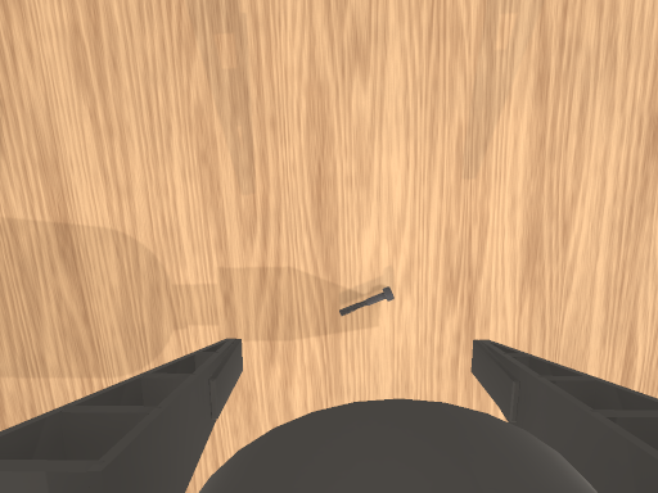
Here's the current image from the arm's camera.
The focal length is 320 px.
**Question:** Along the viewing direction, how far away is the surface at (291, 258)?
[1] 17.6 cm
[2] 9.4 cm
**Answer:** 1

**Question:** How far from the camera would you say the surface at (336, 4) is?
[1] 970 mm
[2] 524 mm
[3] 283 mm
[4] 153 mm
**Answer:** 4

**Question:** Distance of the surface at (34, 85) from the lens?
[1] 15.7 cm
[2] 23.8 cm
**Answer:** 1

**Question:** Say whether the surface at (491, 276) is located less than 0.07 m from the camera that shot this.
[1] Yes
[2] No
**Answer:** 2

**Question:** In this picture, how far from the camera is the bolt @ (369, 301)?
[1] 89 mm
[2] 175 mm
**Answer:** 2

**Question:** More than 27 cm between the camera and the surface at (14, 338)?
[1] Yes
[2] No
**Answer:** 2

